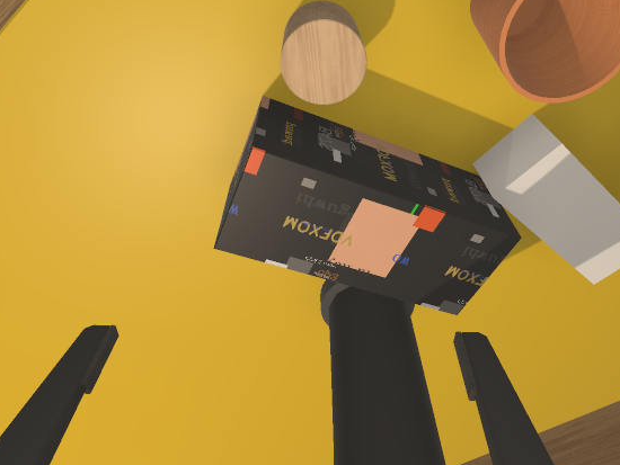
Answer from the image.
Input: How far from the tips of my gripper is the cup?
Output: 26.7cm.
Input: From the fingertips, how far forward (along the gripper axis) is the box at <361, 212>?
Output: 16.0cm.
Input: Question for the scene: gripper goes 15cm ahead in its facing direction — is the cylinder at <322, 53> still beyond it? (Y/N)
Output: Y.
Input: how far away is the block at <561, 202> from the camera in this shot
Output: 33.2cm.
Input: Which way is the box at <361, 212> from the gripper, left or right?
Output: Right.
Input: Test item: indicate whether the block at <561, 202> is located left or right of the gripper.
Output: Right.
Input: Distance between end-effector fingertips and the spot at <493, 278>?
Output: 37.2cm.
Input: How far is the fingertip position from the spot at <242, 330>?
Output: 37.9cm.
